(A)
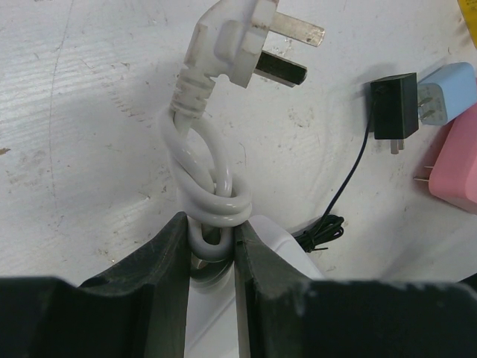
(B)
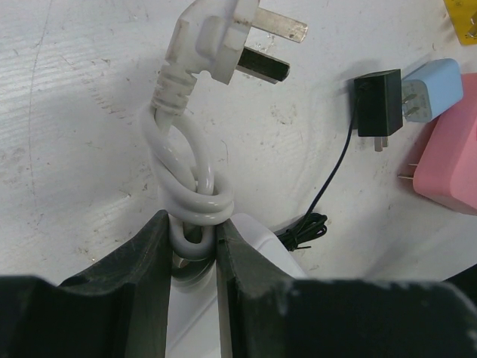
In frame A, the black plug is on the right.
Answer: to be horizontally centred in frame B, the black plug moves left.
